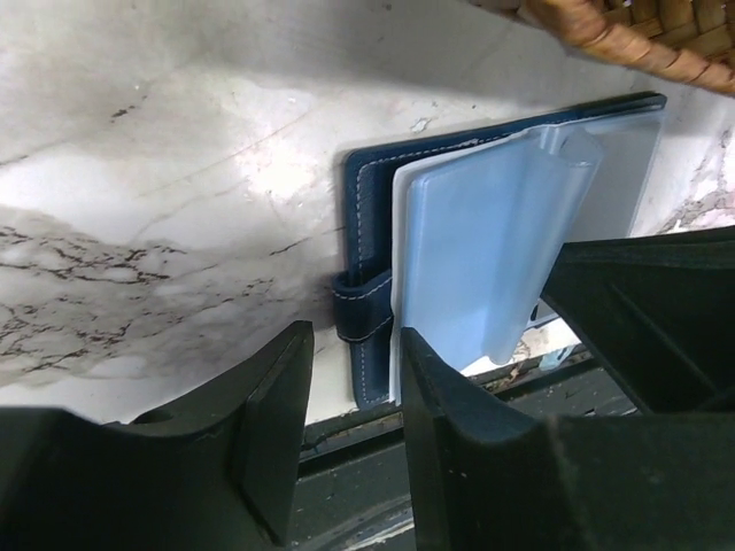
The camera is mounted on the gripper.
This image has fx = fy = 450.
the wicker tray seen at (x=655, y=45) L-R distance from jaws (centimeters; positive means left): -5
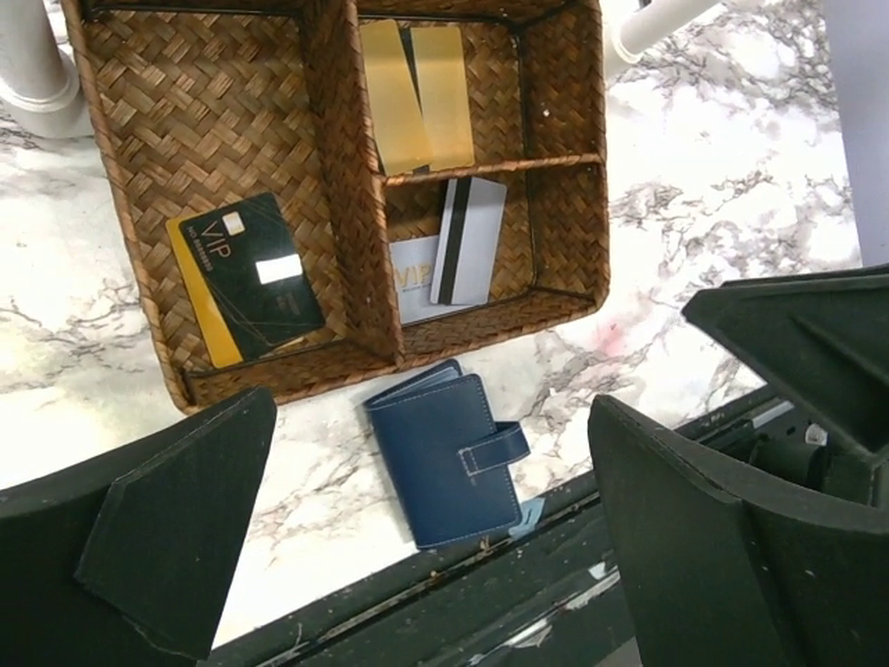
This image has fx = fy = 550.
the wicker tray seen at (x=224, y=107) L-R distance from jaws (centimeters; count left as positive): 11
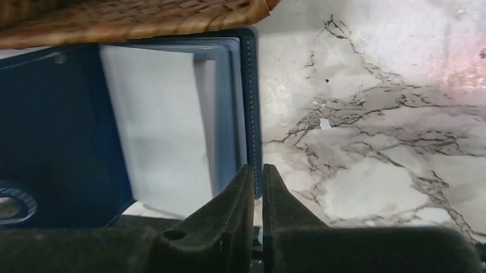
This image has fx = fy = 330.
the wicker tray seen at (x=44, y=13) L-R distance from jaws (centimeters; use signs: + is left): 12
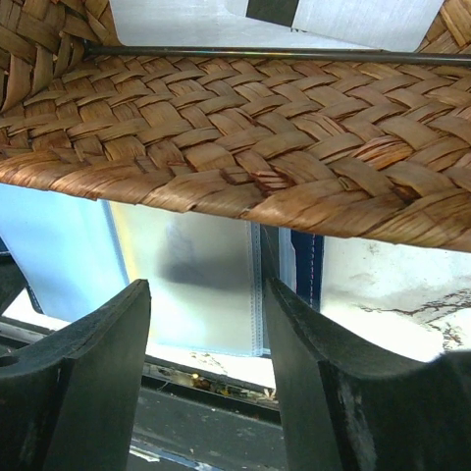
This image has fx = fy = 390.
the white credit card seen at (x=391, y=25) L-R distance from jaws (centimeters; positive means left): -5
